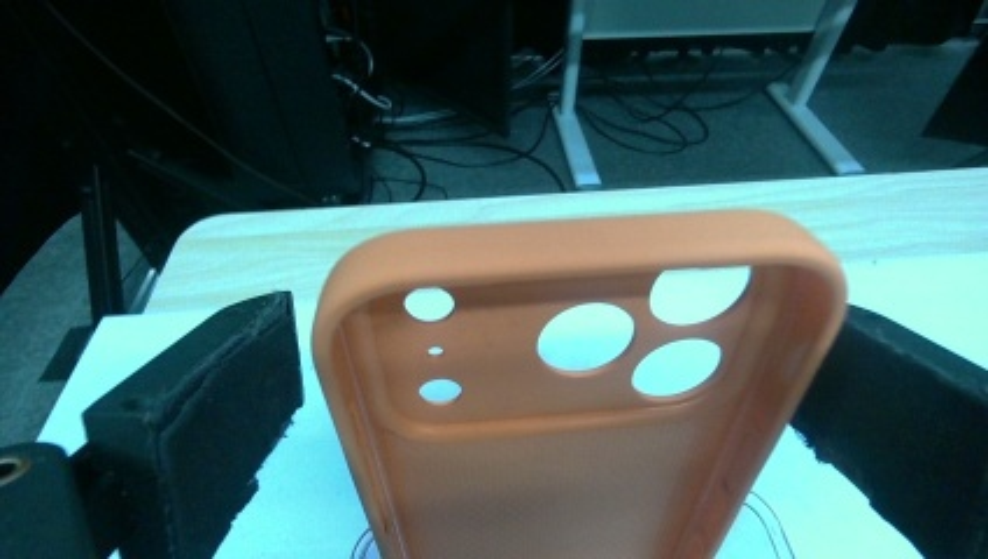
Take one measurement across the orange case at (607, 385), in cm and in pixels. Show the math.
Physical size ≈ 6.7 cm
Endpoints: (325, 391), (808, 382)
Size in the image = sqrt((808 - 325)^2 + (391 - 382)^2) = 483 px
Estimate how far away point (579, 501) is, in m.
0.099
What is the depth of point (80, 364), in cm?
23.5
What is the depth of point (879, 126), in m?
1.544
